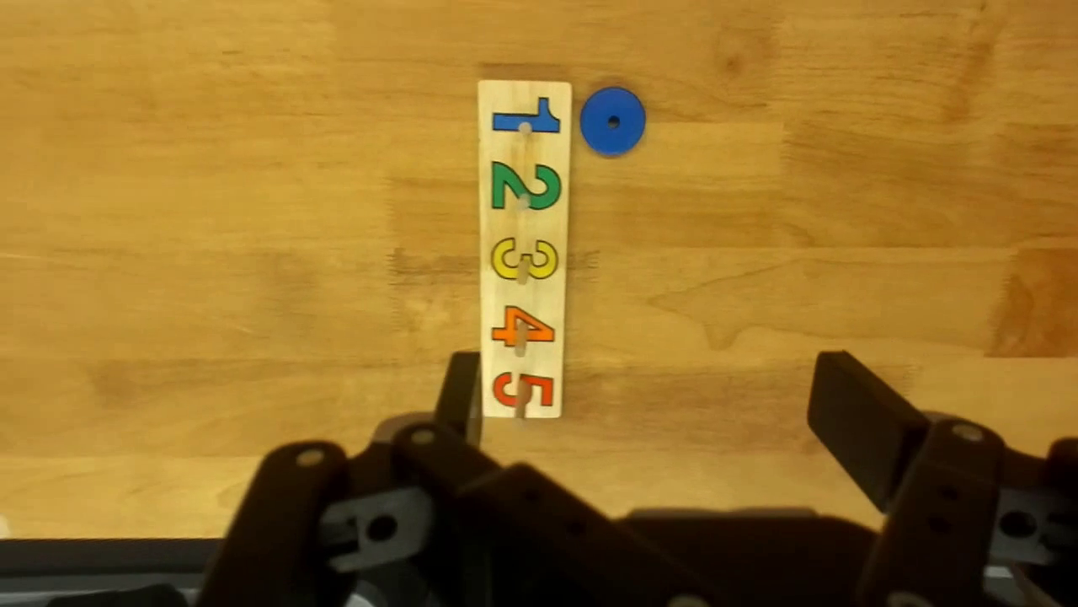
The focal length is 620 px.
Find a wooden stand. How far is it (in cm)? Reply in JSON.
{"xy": [540, 224], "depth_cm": 39.2}
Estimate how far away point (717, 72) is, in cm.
36.2
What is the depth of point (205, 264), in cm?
40.6
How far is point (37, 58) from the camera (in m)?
0.367
